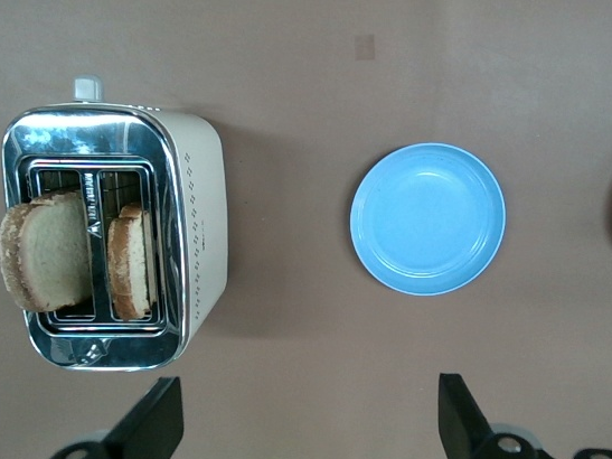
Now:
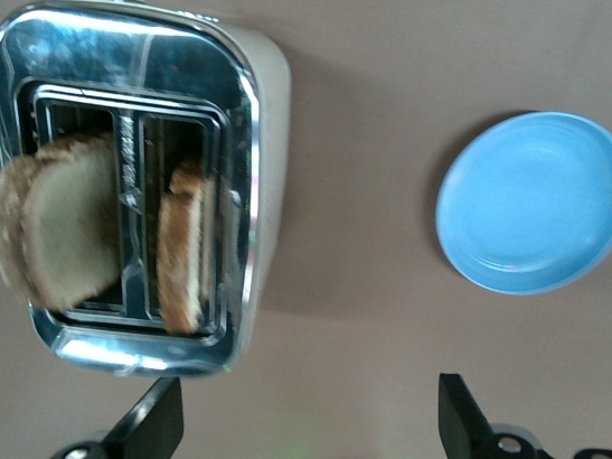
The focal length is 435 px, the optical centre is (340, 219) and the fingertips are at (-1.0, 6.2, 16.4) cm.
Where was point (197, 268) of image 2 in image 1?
[138, 269]
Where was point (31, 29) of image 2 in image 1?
[26, 125]
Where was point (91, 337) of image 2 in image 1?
[71, 338]
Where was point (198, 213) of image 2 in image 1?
[139, 232]
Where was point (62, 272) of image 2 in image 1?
[47, 283]
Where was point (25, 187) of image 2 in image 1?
[20, 221]
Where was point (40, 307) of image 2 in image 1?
[33, 314]
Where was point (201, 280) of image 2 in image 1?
[148, 284]
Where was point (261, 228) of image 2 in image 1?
[190, 243]
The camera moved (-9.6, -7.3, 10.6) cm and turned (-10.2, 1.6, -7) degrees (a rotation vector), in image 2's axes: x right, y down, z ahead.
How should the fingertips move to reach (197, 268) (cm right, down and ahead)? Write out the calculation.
Match in image 1: (138, 269)
Lens distortion: small
Without the rotation = (138, 269) rotated by (10.2, -1.6, 7) degrees = (123, 166)
Disparity in y = 166 - 268 = -102 px
Pixels from centre = 166 - 219 = -53 px
Depth = (focal length · move down - pixels from centre · move ahead) / disparity = (435 · (-7.3) - (-53) · 10.6) / (-102) = (-3175.5 - (-561.8)) / (-102) = -2613.7 / (-102) = 25.6 cm
Right of the camera = (x - centre x) · depth / focal length = (197 - 340) · 25.6 / 435 = -8.4 cm
Down from the camera = (y - centre y) · depth / focal length = (268 - 219) · 25.6 / 435 = 2.9 cm
Offset = (right, down, depth) - fingertips = (-8.4, 2.9, 25.6) - (-1.0, 6.2, 16.4) = (-7.4, -3.3, 9.2) cm
Between the fingers? no
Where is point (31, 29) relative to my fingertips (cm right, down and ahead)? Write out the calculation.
Match in image 1: (26, 125)
Lens distortion: small
Without the rotation = (26, 125) rotated by (10.2, -1.6, 7) degrees = (5, -6)
Disparity in y = -6 - 29 = -35 px
Pixels from centre = -6 - 219 = -225 px
Depth = (focal length · move down - pixels from centre · move ahead) / disparity = (435 · (-7.3) - (-225) · 10.6) / (-35) = (-3175.5 - (-2385)) / (-35) = -790.5 / (-35) = 22.6 cm
Right of the camera ≈ -16.2 cm
Down from the camera ≈ -10.0 cm
Offset = (right, down, depth) - fingertips = (-16.2, -10.0, 22.6) - (-1.0, 6.2, 16.4) = (-15.2, -16.2, 6.2) cm
Between the fingers? no
